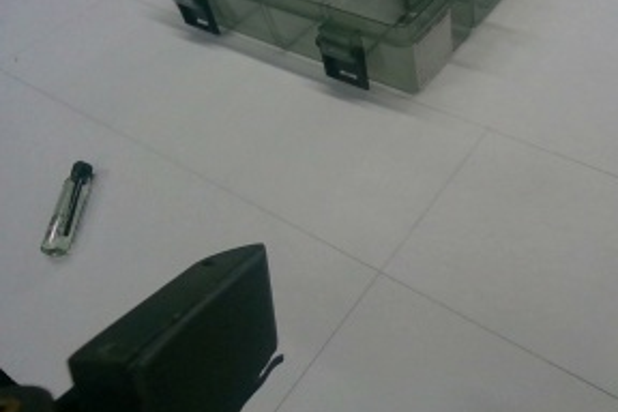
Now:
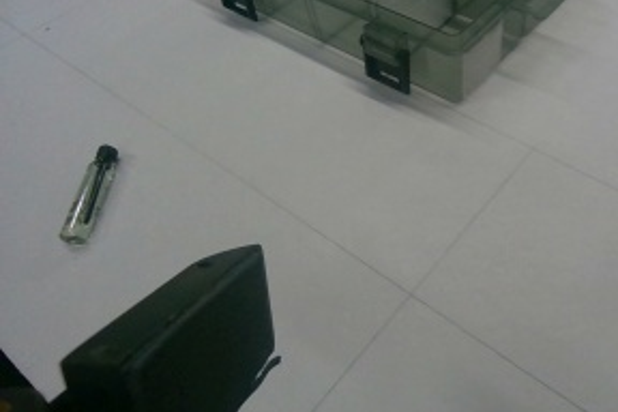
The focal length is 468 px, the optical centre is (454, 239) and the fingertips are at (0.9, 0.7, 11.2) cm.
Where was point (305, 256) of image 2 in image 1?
[277, 246]
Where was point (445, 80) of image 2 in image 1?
[400, 72]
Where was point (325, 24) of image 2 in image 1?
[284, 31]
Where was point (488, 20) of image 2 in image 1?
[434, 11]
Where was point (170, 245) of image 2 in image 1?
[149, 249]
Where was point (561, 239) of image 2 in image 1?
[520, 209]
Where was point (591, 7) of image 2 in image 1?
out of view
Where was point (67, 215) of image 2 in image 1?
[47, 229]
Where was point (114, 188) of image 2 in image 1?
[90, 201]
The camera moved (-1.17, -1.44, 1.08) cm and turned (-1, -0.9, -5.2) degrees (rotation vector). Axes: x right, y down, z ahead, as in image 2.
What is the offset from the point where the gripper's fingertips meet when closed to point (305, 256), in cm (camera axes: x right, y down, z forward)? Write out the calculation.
Same point in image 1: (277, 246)
Lens distortion: small
Corrected for the turn = (277, 246) rotated by (1, 0.9, 5.2) degrees = (286, 222)
Shift in y = 222 - 256 = -34 px
Pixels from centre = 222 - 239 = -17 px
Depth = (focal length · move down - pixels from centre · move ahead) / shift = (468 · (-1.44) - (-17) · 1.08) / (-34) = (-673.92 - (-18.36)) / (-34) = -655.56 / (-34) = 19.3 cm
Right of the camera = (x - centre x) · depth / focal length = (305 - 454) · 19.3 / 468 = -6.1 cm
Down from the camera = (y - centre y) · depth / focal length = (256 - 239) · 19.3 / 468 = 0.7 cm
Offset = (right, down, depth) - fingertips = (-6.1, 0.7, 19.3) - (0.9, 0.7, 11.2) = (-7.0, 0.0, 8.1) cm
Is that point where the fingertips would close? no
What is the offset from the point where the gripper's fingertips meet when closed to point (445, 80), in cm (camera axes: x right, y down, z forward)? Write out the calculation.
Same point in image 1: (400, 72)
Lens distortion: small
Corrected for the turn = (400, 72) rotated by (1, 0.9, 5.2) degrees = (423, 59)
Shift in x = 423 - 445 = -22 px
Pixels from centre = 423 - 454 = -31 px
Depth = (focal length · move right - pixels from centre · move ahead) / shift = (468 · (-1.17) - (-31) · 1.08) / (-22) = (-547.56 - (-33.48)) / (-22) = -514.08 / (-22) = 23.4 cm
Right of the camera = (x - centre x) · depth / focal length = (445 - 454) · 23.4 / 468 = -0.5 cm
Down from the camera = (y - centre y) · depth / focal length = (80 - 239) · 23.4 / 468 = -8.0 cm
Offset = (right, down, depth) - fingertips = (-0.5, -8.0, 23.4) - (0.9, 0.7, 11.2) = (-1.4, -8.7, 12.2) cm
Is that point where the fingertips would close? no
